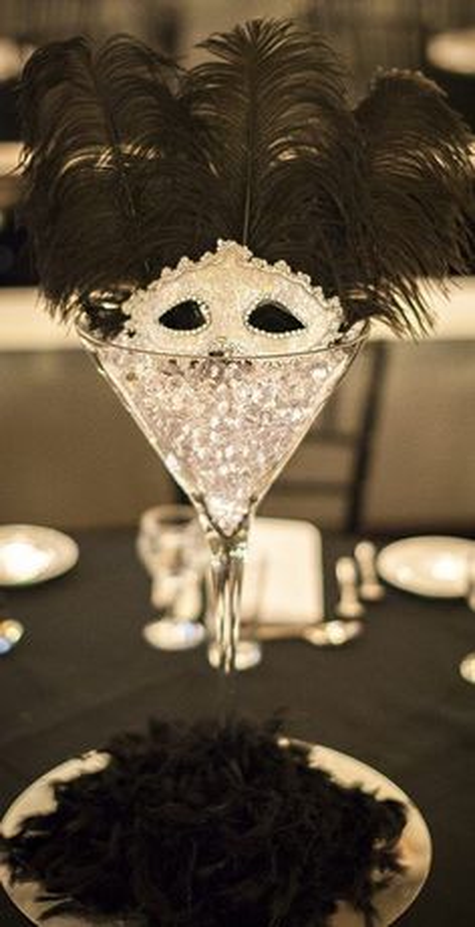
Does a 0.01 m opening suffice to grasp the glass stem @ (x=226, y=597) across its width? Write 1 for yes and 0 for no.
Answer: 0
Give me the depth of the silver beaded crown of mask.
Answer: 1.73 m.
How much does the silver beaded crown of mask measure along its longest side?
Answer: 0.18 m.
At what distance from the camera does the black ostrich feather @ (x=109, y=168) appear?
Answer: 1.72 m.
Give me the direct distance from the black ostrich feather @ (x=109, y=168) to the silver beaded crown of mask @ (x=232, y=307).
Answer: 0.15 m.
